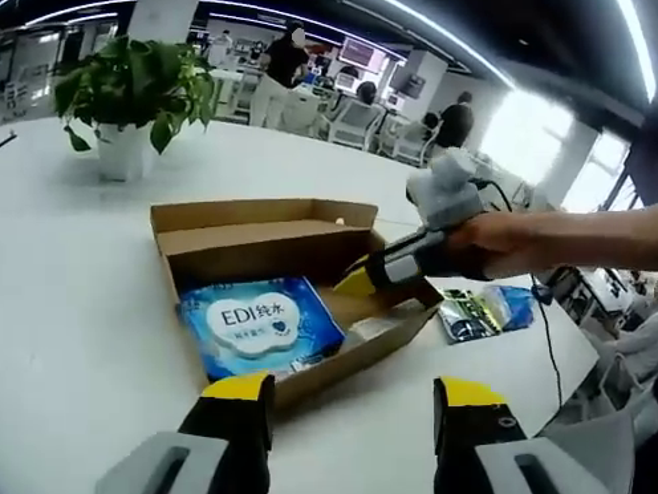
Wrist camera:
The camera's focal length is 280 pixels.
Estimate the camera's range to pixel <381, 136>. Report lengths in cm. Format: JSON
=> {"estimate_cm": 337.6}
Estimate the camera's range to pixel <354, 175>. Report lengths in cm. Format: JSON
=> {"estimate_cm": 87.0}
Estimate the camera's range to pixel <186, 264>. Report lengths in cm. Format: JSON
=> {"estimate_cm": 25.9}
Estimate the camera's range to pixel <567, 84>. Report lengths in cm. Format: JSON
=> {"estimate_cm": 256.1}
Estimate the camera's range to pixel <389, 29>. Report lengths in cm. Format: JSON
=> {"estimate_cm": 424.8}
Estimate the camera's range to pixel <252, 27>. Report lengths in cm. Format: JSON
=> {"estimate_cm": 448.0}
